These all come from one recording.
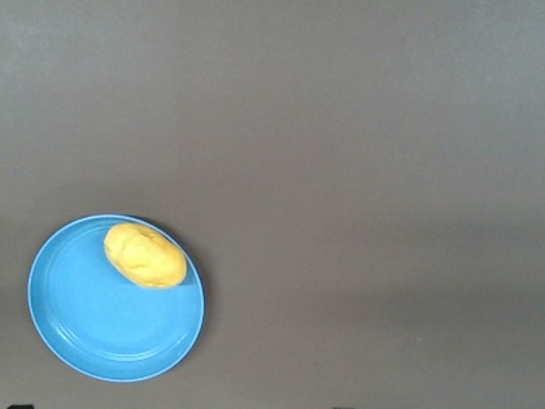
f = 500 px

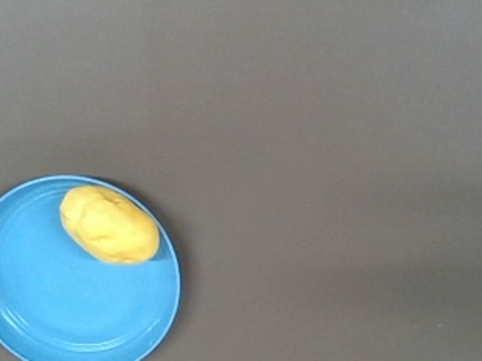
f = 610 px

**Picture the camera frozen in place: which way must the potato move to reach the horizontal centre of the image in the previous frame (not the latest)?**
right

